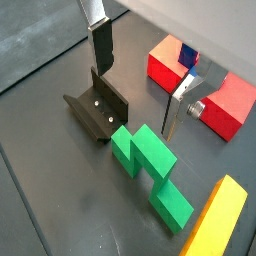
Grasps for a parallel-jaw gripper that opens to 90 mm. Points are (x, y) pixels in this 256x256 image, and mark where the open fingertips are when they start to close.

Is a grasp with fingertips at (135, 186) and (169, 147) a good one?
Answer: Yes

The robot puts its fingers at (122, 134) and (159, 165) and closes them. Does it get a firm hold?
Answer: No

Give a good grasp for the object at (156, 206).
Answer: [[128, 178], [164, 139]]

